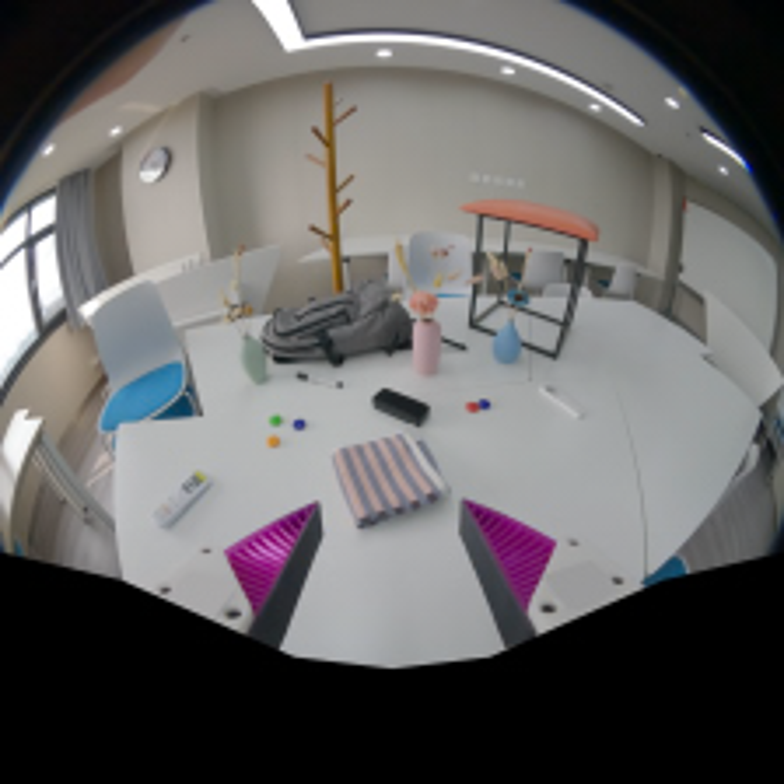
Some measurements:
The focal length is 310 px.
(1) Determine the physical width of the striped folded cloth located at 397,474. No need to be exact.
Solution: 6 in
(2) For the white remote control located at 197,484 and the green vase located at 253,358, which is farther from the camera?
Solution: the green vase
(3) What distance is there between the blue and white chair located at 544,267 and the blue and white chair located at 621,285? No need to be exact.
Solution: 49 in
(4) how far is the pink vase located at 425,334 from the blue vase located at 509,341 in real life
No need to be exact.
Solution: 11 in
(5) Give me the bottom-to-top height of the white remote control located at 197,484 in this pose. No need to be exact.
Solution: 1 in
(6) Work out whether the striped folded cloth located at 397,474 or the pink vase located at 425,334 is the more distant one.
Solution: the pink vase
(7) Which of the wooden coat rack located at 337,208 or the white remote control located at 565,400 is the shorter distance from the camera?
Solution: the white remote control
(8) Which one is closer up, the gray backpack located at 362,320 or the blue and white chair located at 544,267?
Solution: the gray backpack
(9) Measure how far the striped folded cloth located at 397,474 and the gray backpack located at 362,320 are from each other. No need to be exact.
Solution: 19 in
